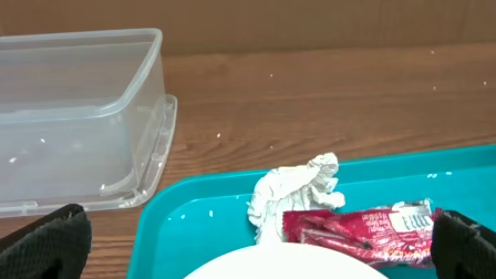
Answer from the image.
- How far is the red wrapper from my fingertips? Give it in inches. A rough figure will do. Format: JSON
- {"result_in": 8}
